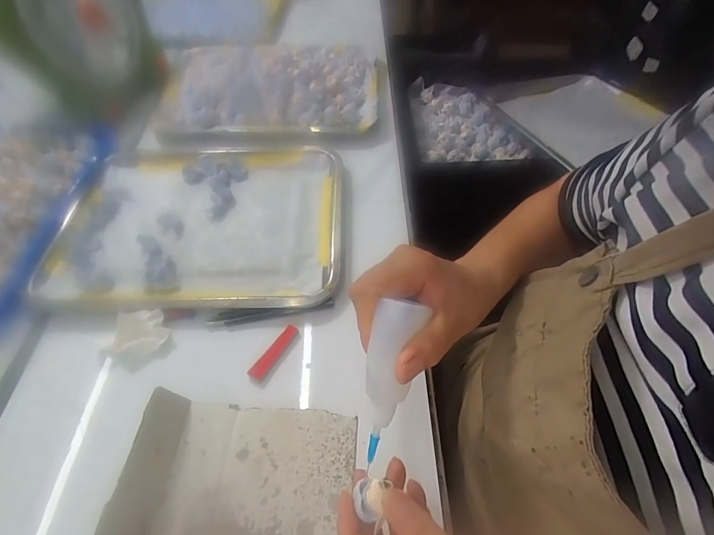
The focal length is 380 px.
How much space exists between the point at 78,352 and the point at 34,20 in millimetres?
506

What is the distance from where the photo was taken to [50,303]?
16.04 inches

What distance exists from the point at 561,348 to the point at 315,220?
0.33 meters

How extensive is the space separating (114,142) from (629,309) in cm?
70.0

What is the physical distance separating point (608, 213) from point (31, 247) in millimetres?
579

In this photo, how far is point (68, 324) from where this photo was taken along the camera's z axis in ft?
1.30

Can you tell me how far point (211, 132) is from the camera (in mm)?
571

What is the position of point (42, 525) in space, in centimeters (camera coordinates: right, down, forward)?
(-25.2, 20.7, 30.3)

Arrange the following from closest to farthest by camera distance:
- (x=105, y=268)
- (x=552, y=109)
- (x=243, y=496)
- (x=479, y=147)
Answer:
(x=243, y=496)
(x=105, y=268)
(x=479, y=147)
(x=552, y=109)

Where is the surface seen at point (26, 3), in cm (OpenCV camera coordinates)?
(-46.7, -37.2, 53.4)

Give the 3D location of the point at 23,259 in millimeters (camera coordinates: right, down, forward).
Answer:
(-382, -9, 432)

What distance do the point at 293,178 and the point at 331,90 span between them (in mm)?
185

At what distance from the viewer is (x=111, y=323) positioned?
0.40 metres

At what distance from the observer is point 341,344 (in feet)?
1.26

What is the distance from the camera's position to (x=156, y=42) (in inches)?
25.57

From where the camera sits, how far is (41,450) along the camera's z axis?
33.5cm

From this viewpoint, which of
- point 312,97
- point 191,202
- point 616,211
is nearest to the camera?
point 616,211

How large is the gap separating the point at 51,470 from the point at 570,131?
0.95 metres

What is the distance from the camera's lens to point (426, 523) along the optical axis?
22.3cm

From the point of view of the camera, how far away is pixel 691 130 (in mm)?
225

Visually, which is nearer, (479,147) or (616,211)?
(616,211)

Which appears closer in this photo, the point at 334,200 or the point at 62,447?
the point at 62,447

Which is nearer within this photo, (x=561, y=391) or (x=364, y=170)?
(x=561, y=391)
